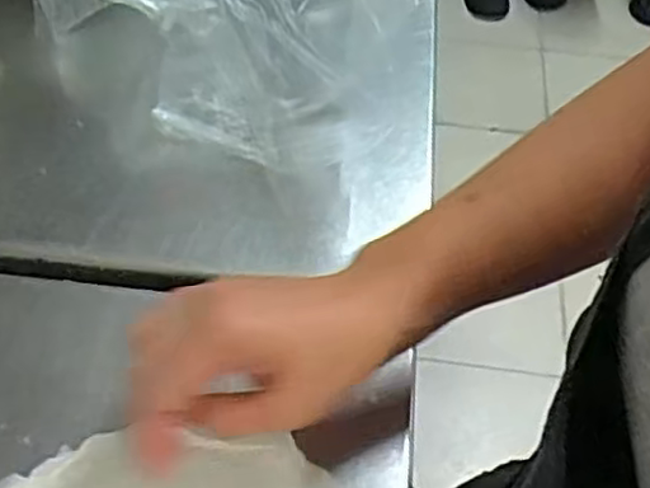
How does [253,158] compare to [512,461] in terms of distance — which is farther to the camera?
[512,461]

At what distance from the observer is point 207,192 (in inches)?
21.41

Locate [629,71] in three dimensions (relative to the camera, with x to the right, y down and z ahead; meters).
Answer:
(0.152, -0.086, 0.405)

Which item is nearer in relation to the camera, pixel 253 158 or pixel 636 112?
pixel 636 112

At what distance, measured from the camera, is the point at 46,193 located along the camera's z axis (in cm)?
53.1

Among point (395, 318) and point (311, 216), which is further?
point (311, 216)

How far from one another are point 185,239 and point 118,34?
0.234 m

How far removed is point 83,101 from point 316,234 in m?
0.280

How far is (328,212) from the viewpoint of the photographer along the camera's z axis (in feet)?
1.775

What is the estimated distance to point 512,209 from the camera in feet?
1.284

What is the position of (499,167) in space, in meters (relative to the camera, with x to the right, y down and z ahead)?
(0.086, -0.038, 0.401)

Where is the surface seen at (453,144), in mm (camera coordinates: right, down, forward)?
(285, -222, 1796)

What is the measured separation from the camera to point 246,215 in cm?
53.6

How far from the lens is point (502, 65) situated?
1973mm

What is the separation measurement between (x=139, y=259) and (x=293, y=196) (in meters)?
0.112

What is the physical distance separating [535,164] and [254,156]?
20.9 centimetres

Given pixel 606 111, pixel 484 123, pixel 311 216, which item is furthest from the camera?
pixel 484 123

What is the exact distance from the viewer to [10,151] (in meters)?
0.643

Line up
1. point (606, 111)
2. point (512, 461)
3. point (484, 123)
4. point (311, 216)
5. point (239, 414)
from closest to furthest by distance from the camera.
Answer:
point (239, 414)
point (606, 111)
point (311, 216)
point (512, 461)
point (484, 123)

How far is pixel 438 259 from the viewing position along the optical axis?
386 mm

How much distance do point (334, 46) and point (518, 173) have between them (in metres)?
0.213

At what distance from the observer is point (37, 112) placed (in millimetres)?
682
